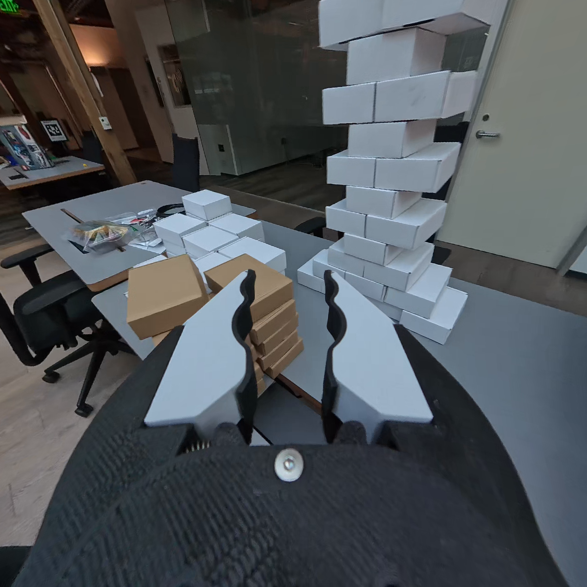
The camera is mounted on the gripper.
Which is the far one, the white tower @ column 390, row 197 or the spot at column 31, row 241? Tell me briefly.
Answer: Farther: the spot at column 31, row 241
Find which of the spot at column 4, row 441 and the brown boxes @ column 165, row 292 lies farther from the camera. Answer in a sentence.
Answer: The spot at column 4, row 441 is the more distant one.
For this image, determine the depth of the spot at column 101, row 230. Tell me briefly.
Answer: Depth: 0.946 m.
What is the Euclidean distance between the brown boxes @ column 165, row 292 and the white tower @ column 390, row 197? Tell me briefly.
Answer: Just about 0.431 m.
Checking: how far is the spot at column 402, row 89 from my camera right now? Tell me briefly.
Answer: Somewhere near 0.372 m.
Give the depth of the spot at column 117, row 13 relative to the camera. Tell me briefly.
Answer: 4.450 m.
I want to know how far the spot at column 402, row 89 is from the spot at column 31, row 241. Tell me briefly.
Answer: About 4.273 m.
